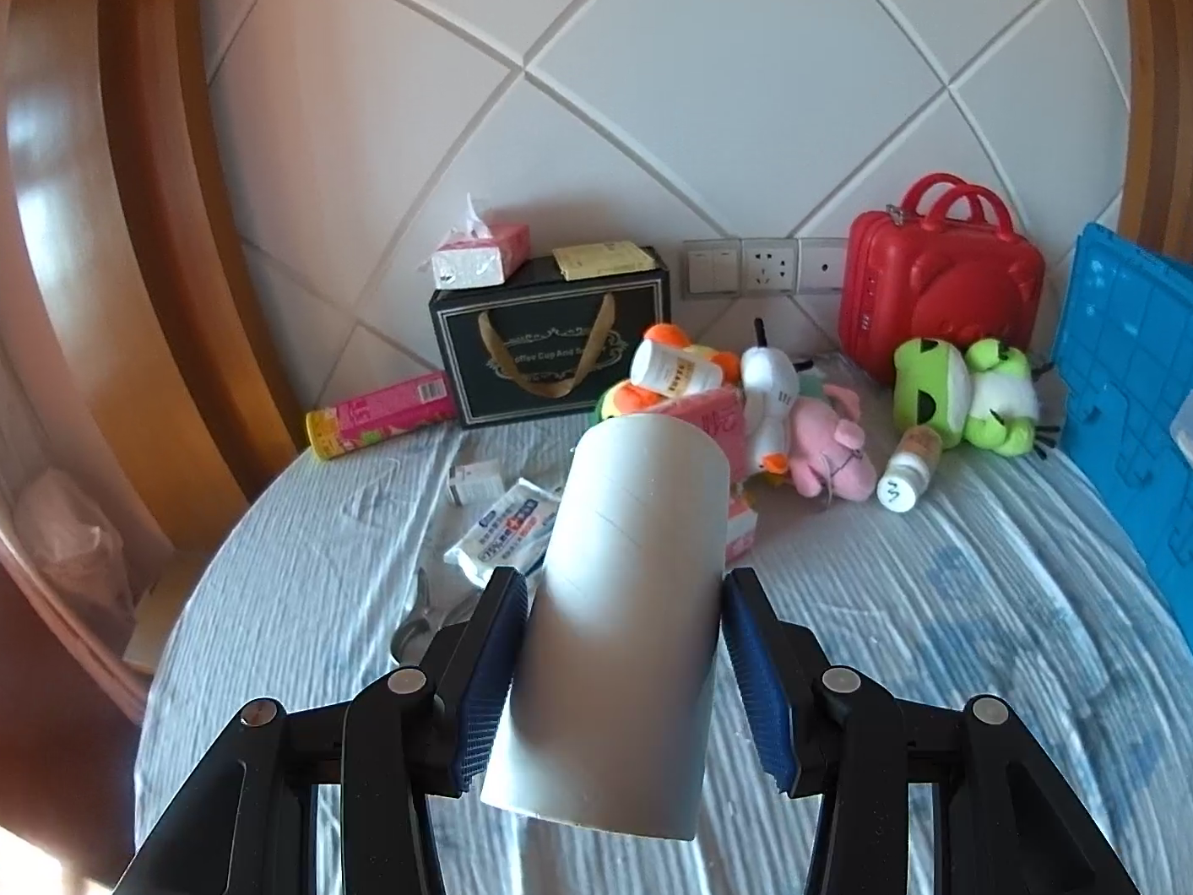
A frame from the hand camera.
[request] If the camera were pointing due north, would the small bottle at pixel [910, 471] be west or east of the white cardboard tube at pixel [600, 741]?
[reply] east
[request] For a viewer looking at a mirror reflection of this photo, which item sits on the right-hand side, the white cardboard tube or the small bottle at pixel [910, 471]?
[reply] the white cardboard tube
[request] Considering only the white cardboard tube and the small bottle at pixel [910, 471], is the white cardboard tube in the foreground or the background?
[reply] the foreground
